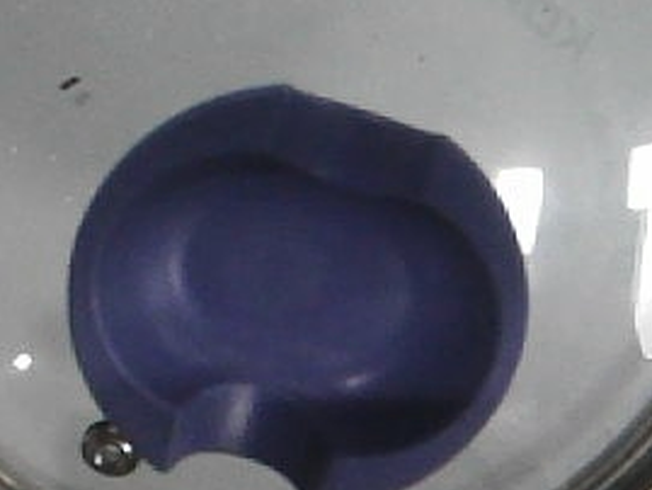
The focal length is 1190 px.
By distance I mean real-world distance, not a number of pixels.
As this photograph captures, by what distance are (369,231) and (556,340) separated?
76 mm

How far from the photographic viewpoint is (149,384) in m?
0.163

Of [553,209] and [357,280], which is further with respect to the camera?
[553,209]

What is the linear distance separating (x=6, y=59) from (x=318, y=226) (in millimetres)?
75

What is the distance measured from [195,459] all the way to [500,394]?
0.275 feet

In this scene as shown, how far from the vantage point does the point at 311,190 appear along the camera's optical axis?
0.162 metres

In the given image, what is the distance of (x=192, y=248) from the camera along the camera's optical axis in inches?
6.43

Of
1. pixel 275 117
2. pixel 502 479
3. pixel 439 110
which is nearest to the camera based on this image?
pixel 275 117

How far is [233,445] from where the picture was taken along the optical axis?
17.0 centimetres

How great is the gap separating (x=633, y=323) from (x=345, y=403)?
81mm

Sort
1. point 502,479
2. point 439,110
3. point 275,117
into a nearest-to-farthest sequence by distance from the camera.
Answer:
point 275,117, point 439,110, point 502,479

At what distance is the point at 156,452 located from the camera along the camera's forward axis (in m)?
0.164

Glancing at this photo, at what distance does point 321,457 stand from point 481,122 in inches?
2.90

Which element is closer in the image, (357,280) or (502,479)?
(357,280)

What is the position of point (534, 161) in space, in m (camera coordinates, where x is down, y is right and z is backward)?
(-0.015, 0.038, -0.216)

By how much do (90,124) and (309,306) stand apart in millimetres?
65

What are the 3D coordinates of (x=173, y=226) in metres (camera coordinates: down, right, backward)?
(-0.003, -0.021, -0.161)

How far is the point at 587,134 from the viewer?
0.215 metres

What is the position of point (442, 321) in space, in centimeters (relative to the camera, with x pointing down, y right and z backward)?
(1.1, 1.7, -16.9)

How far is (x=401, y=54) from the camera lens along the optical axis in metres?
0.209

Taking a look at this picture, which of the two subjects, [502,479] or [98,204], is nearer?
[98,204]

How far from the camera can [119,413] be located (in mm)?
161

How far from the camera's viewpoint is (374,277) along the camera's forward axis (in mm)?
168
